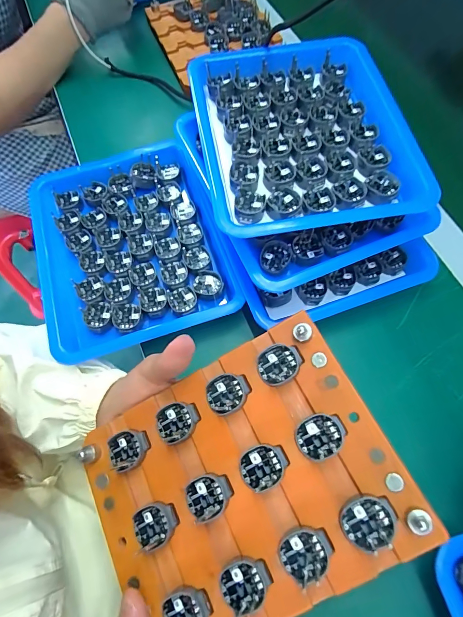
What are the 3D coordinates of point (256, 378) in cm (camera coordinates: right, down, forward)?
(1.7, 4.8, 23.9)

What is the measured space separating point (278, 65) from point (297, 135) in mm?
88

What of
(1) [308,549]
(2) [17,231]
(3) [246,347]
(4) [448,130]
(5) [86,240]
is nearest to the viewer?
(1) [308,549]

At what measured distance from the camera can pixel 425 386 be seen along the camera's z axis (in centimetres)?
29.4

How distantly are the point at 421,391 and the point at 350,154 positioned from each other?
8.30 inches

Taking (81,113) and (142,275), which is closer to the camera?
(142,275)

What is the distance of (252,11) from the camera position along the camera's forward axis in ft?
1.536

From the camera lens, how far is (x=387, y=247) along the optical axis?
11.26 inches

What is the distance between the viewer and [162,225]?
357mm

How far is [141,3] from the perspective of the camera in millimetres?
521

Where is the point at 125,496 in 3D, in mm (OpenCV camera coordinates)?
(-73, 129, 240)

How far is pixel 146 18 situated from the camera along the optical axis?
0.508m

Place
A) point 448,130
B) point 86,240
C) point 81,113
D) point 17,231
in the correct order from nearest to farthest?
point 86,240
point 81,113
point 17,231
point 448,130

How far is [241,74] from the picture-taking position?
342 mm

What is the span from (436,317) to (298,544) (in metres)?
0.228

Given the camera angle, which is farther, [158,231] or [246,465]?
[158,231]

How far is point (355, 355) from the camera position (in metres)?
0.309

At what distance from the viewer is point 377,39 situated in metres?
1.234

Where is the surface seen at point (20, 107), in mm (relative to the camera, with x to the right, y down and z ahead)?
(-279, -266, 464)

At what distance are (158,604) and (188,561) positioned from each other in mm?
29

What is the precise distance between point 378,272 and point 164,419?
0.229m

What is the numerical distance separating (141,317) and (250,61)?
269 millimetres

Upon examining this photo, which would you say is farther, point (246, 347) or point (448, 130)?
point (448, 130)
